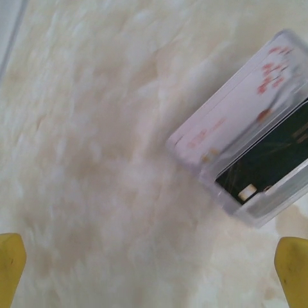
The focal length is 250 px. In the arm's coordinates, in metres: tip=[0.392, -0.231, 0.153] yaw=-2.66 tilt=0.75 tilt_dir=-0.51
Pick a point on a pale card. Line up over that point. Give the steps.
Pale card: pixel (229, 109)
Spot straight below the gripper: (223, 219)
Error right in the picture ≈ 0.018 m
Error up in the picture ≈ 0.074 m
Picture right, in the arm's axes = (cos(yaw), sin(yaw)) = (cos(-2.66), sin(-2.66)) = (-0.886, -0.463)
Picture up, in the arm's axes = (-sin(yaw), cos(yaw)) = (0.463, -0.886)
Move = error right * picture right + error up * picture up = 0.018 * (-0.886, -0.463) + 0.074 * (0.463, -0.886) = (0.018, -0.074) m
Target = tip + move = (0.392, -0.231) + (0.018, -0.074) = (0.410, -0.305) m
Length of the move = sqrt(0.018^2 + (-0.074)^2) = 0.076 m
Lined up before the move (within 0.02 m)? 0.076 >= 0.02, so no
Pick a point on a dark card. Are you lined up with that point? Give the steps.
Dark card: pixel (280, 151)
Spot straight below the gripper: (223, 219)
Error right in the picture ≈ 0.046 m
Error up in the picture ≈ 0.048 m
Picture right, in the arm's axes = (cos(yaw), sin(yaw)) = (cos(-2.66), sin(-2.66)) = (-0.886, -0.463)
Picture up, in the arm's axes = (-sin(yaw), cos(yaw)) = (0.463, -0.886)
Move = error right * picture right + error up * picture up = 0.046 * (-0.886, -0.463) + 0.048 * (0.463, -0.886) = (-0.019, -0.064) m
Target = tip + move = (0.392, -0.231) + (-0.019, -0.064) = (0.373, -0.295) m
Length of the move = sqrt((-0.019)^2 + (-0.064)^2) = 0.067 m
Lined up (within 0.02 m)? 0.067 >= 0.02, so no
